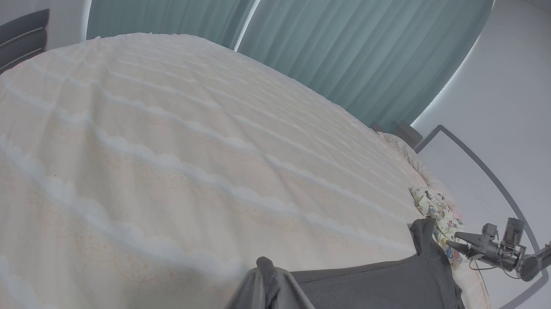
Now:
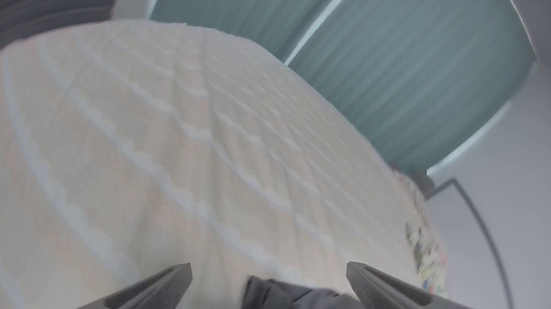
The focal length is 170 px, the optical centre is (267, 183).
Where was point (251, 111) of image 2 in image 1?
[169, 113]
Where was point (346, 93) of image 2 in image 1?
[308, 65]
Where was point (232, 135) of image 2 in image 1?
[125, 166]
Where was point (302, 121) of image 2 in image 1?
[256, 105]
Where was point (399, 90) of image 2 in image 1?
[362, 48]
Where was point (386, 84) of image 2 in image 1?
[347, 45]
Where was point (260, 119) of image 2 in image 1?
[183, 121]
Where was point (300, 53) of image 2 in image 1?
[247, 35]
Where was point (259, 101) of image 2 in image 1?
[185, 97]
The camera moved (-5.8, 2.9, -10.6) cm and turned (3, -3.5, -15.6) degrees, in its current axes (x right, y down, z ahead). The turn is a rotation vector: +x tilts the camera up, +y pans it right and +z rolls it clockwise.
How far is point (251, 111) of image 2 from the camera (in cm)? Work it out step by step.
In image 1: (169, 113)
Lens distortion: too large to triangulate
Depth by eye ≈ 31.2 cm
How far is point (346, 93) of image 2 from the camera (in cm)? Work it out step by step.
In image 1: (308, 65)
Lens distortion: too large to triangulate
Depth by eye ≈ 127.9 cm
